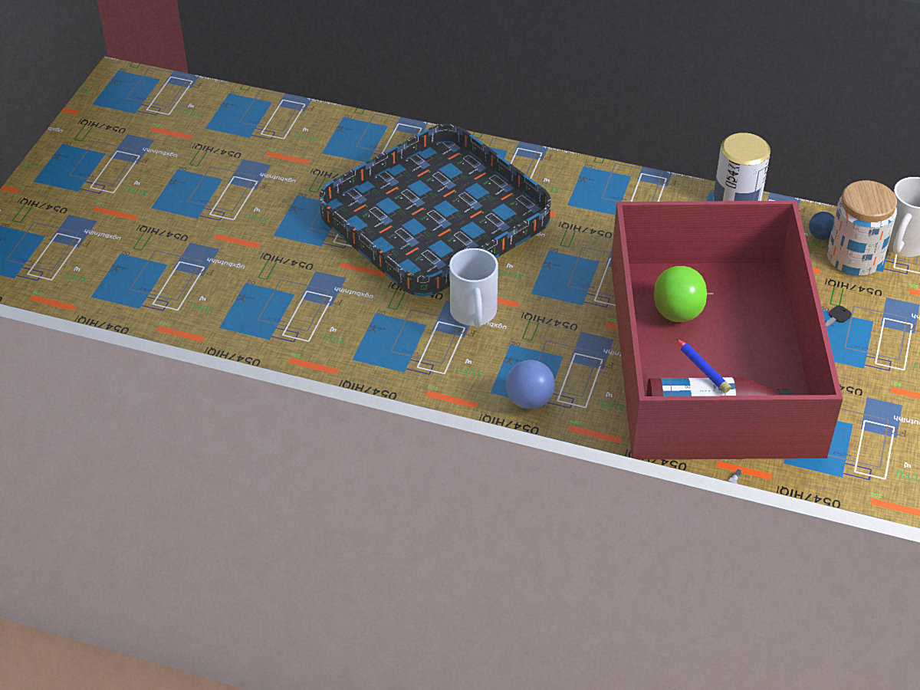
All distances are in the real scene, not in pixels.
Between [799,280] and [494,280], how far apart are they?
1.416ft

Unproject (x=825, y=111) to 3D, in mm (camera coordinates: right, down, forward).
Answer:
(626, -400, 2716)

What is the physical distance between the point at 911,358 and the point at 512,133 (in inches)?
39.29

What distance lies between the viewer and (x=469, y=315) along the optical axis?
2.265m

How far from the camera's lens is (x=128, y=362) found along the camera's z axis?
2066 mm

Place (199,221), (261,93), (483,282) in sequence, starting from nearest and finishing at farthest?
(483,282) < (199,221) < (261,93)

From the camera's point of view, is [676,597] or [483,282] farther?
[483,282]

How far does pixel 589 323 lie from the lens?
2283mm

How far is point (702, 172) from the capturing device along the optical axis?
289.2cm

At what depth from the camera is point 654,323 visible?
2279mm

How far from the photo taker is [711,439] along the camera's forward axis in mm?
2082

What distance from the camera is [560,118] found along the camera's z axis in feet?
9.538

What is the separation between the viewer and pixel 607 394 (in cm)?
219.0

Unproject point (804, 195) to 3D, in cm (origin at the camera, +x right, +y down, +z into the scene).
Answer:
(62.1, -26.9, 285.8)

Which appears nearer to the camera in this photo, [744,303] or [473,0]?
[744,303]

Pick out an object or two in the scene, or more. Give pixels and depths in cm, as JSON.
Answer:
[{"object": "mug", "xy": [473, 287], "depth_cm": 222.3}, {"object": "jar", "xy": [862, 228], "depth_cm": 227.7}]

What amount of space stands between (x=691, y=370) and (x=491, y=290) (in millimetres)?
302

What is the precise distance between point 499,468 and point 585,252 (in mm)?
518
